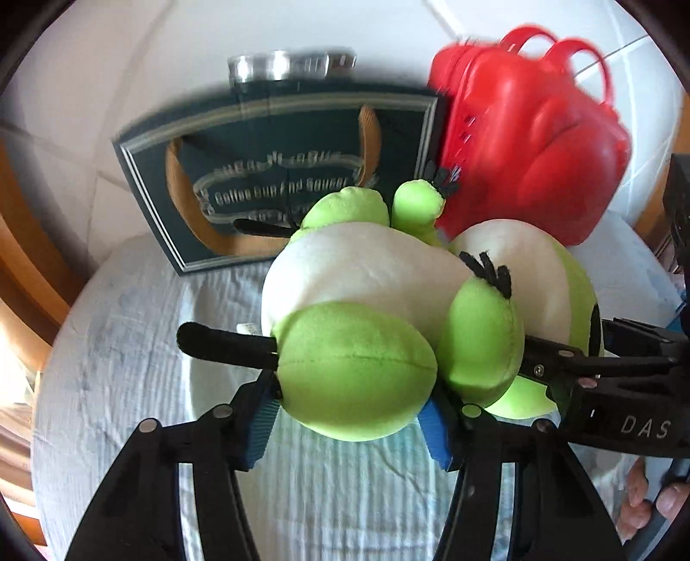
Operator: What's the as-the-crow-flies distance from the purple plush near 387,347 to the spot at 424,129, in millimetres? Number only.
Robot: Not in frame.
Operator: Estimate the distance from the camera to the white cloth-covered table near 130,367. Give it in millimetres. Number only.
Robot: 185
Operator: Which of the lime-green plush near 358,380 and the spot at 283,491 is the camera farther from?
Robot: spot at 283,491
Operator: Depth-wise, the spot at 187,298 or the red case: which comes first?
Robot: red case
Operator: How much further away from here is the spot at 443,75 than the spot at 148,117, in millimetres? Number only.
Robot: 34
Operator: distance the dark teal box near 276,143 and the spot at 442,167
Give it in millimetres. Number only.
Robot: 147
